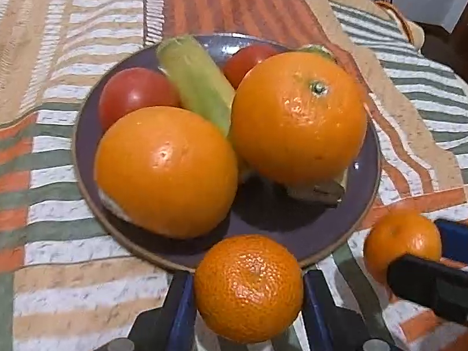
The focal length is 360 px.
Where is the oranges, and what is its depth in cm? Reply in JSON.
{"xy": [166, 171], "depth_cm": 13.9}
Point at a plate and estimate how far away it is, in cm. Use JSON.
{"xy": [296, 222], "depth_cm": 19.8}
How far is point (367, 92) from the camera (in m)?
0.289
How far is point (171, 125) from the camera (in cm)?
14.5
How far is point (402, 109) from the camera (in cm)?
28.2
